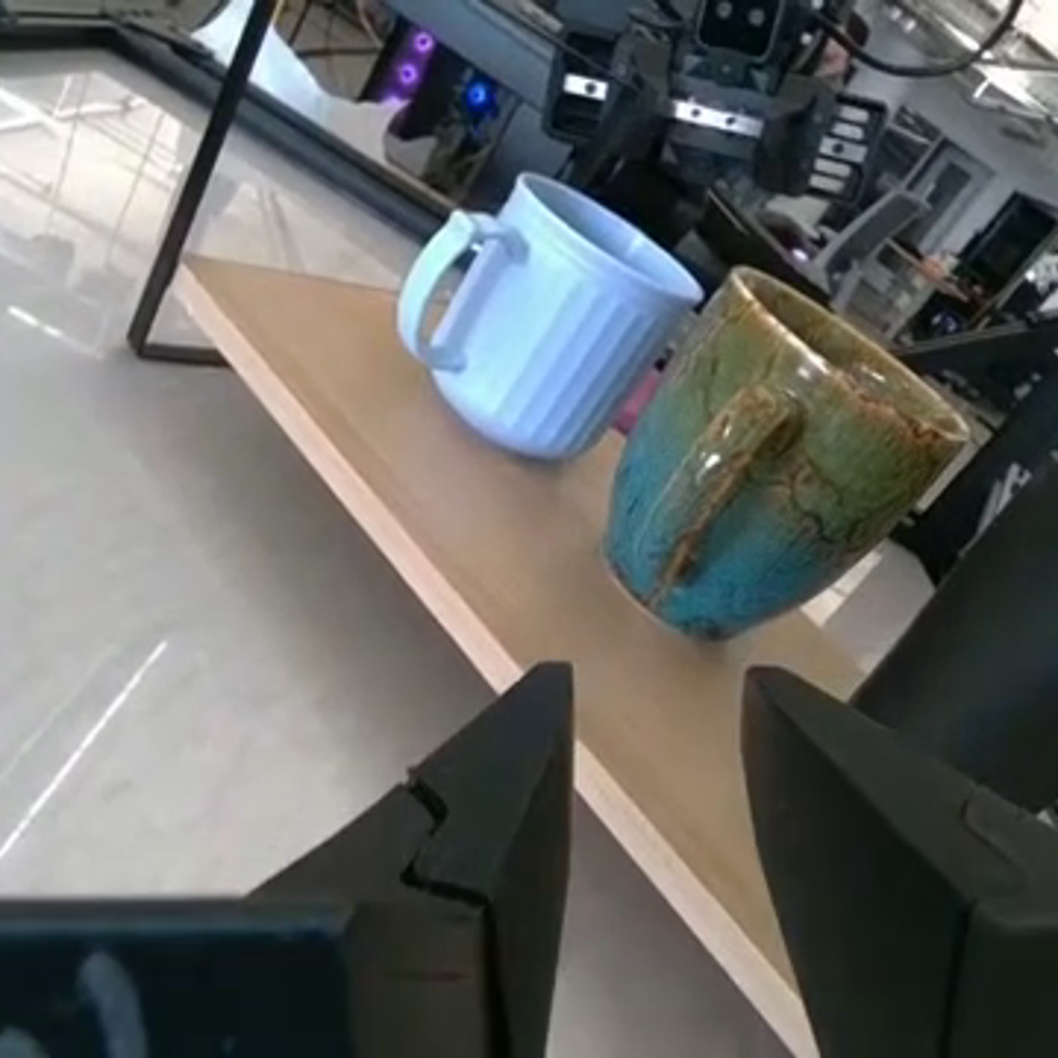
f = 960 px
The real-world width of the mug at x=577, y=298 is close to 94 millimeters.
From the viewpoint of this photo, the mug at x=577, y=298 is 342 millimeters away.
